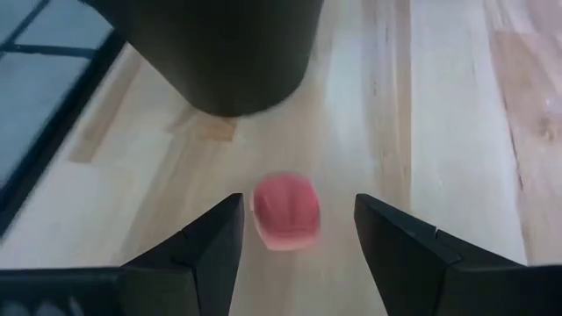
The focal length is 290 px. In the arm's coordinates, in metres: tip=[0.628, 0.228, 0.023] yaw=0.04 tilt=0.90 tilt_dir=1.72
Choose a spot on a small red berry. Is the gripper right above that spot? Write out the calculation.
Small red berry: pixel (287, 211)
Spot straight below the gripper: (309, 213)
Error right in the image ≈ -0.009 m
Error up in the image ≈ 0.001 m
Image right, in the arm's axes = (cos(yaw), sin(yaw)) = (cos(0.04), sin(0.04)) = (0.999, 0.040)
Image up, in the arm's axes = (-sin(yaw), cos(yaw)) = (-0.040, 0.999)
Move = error right * image right + error up * image up = -0.009 * (0.999, 0.040) + 0.001 * (-0.040, 0.999) = (-0.009, 0.001) m
New position = tip + move = (0.628, 0.228) + (-0.009, 0.001) = (0.619, 0.229) m
Length of the move = sqrt((-0.009)^2 + 0.001^2) = 0.009 m
Lined up (within 0.02 m)? 0.009 < 0.02, so yes
